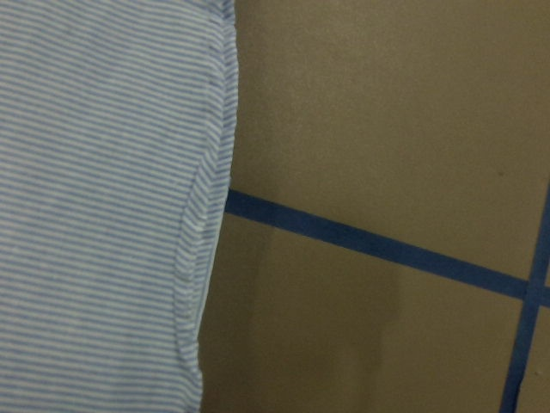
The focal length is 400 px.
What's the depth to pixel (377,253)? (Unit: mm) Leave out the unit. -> 178
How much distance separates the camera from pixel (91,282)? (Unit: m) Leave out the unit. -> 0.135
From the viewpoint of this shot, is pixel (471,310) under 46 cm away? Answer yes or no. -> yes
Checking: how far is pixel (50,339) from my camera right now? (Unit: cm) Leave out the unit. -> 13.1
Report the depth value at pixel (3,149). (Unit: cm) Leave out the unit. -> 13.2
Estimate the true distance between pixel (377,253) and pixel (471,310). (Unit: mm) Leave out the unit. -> 55
